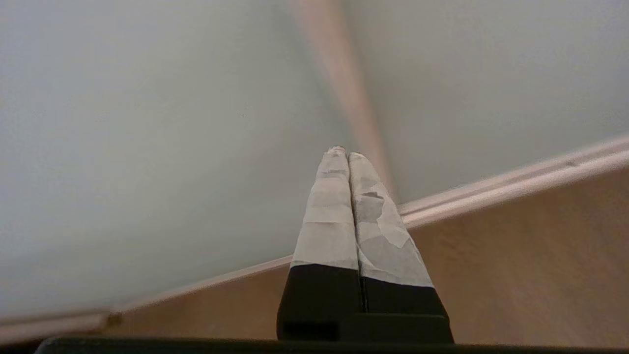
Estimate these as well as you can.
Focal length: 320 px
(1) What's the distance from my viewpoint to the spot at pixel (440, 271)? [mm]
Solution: 801 millimetres
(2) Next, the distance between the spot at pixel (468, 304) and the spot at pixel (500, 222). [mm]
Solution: 221 millimetres
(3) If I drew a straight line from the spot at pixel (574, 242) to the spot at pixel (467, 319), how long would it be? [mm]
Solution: 315 millimetres
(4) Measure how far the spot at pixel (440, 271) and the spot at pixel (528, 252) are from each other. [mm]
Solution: 212 millimetres
